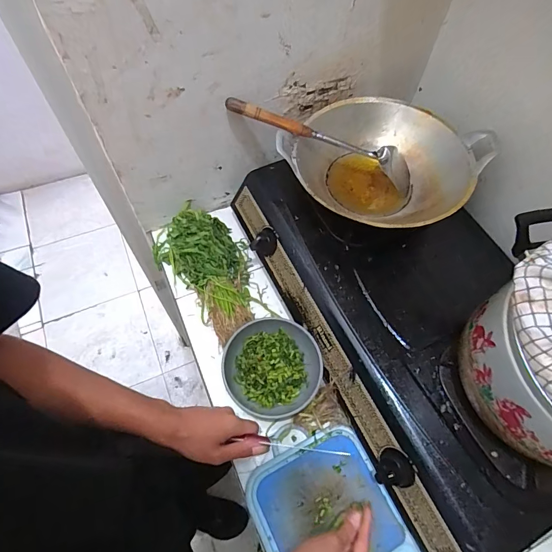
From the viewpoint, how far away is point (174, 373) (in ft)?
4.614

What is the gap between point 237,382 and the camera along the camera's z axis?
2.014 ft

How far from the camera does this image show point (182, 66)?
51.5 cm

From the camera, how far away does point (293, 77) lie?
2.003ft

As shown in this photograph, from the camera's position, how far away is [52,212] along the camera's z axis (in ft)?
5.519

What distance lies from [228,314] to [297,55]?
0.437 m

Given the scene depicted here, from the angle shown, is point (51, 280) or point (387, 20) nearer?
point (387, 20)

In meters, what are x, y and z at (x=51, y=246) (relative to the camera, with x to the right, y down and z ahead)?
(-1.000, -0.130, 1.628)

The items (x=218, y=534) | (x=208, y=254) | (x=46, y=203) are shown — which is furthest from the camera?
(x=46, y=203)

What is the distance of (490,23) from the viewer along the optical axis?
60.9cm

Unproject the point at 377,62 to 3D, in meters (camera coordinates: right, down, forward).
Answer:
(0.185, -0.387, 0.665)

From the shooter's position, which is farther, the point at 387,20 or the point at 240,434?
the point at 387,20

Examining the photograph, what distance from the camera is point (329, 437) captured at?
58.8 cm

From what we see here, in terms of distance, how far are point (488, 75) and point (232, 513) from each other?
1.346 meters

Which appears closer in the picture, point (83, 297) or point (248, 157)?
point (248, 157)

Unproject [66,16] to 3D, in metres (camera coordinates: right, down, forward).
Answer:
(-0.237, -0.295, 0.415)

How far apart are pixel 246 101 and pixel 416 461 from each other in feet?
1.957

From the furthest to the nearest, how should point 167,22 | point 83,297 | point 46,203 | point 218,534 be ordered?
point 46,203
point 83,297
point 218,534
point 167,22

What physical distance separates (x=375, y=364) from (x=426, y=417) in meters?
0.097

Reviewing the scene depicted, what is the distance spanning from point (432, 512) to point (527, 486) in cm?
12.4

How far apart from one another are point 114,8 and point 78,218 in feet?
4.749

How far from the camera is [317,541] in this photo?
46.3 centimetres

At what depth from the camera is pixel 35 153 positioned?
1692 mm
